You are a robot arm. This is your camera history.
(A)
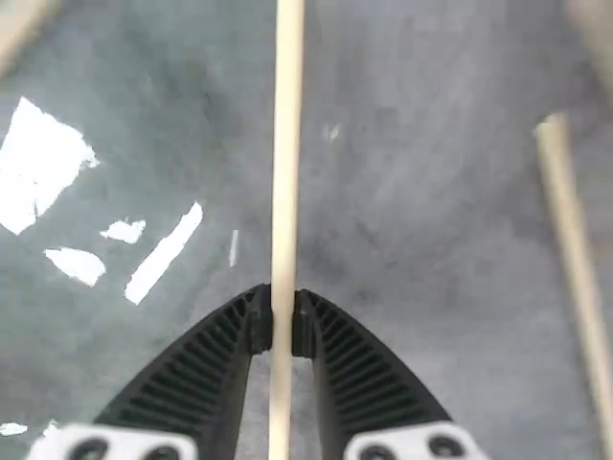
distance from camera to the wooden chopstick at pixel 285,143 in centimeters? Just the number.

11.4

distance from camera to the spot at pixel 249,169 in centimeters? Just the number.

14.0

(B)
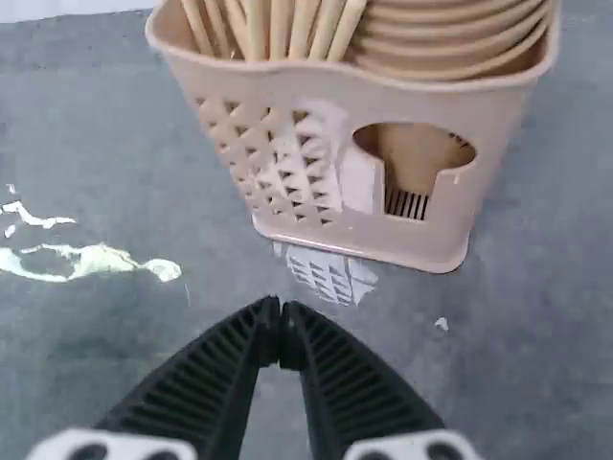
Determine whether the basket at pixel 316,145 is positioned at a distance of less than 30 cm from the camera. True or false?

True.

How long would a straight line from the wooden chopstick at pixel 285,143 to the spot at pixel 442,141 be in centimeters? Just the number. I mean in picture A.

5.5

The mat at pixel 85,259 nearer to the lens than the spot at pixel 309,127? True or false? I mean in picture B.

False.

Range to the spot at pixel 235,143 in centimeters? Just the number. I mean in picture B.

20.9

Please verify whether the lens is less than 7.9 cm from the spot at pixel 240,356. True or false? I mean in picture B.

False.

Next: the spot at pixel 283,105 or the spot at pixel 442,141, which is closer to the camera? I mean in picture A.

spot at pixel 283,105

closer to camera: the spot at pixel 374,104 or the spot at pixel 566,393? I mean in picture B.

spot at pixel 374,104

